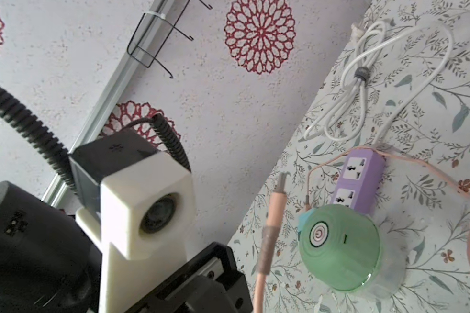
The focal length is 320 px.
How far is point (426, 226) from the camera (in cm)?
39.0
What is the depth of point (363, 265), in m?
0.341
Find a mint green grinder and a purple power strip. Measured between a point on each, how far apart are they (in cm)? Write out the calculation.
Mint green grinder: at (347, 257), depth ≈ 33.8 cm
Purple power strip: at (363, 169), depth ≈ 47.2 cm
Offset across the image ≈ 10.2 cm
Depth offset = 47.2 - 33.8 = 13.4 cm
Total distance = √(offset across the image² + depth offset²) = √(10.2² + 13.4²) = 16.8 cm
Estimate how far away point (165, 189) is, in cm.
11.3
